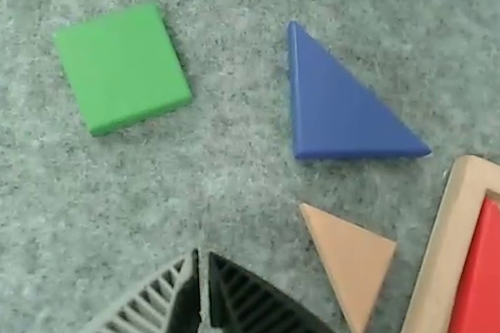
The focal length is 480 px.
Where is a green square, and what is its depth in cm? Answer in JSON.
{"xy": [124, 67], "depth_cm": 14.8}
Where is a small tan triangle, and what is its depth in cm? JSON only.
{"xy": [353, 269], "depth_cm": 14.8}
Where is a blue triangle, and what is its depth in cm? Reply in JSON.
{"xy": [342, 110], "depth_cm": 15.4}
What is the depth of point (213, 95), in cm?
15.8
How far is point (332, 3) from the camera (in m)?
0.17
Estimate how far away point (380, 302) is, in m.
0.16
